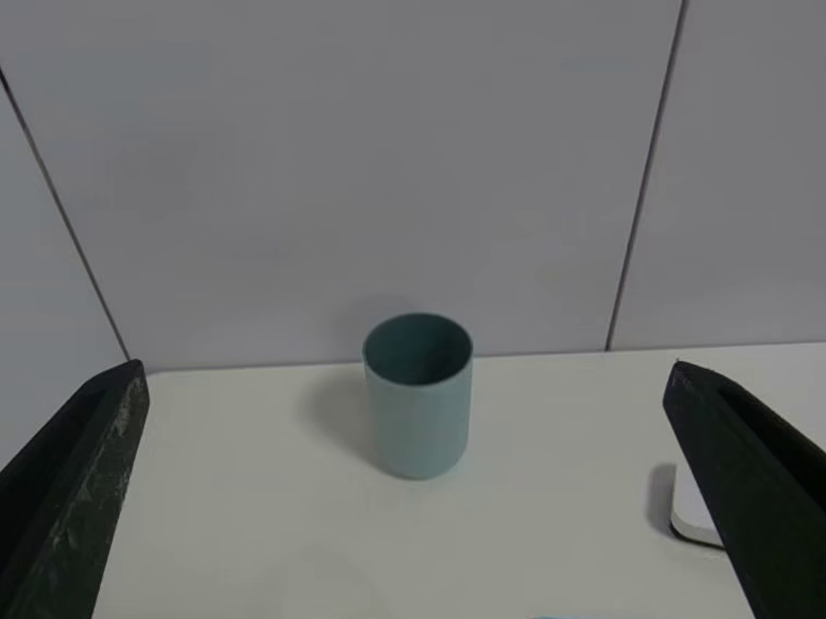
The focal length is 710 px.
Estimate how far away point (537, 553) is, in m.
0.460
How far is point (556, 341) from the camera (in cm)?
57.3
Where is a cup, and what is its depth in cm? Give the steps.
Pixel: (416, 352)
Edge pixels: (417, 313), (417, 479)
Span in the image = 479 - 313 = 166 px
Physical span ≈ 11.7 cm
Depth = focal length * physical span / span in the image = 710 * 11.7 / 166 = 50.0 cm
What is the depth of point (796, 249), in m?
0.491
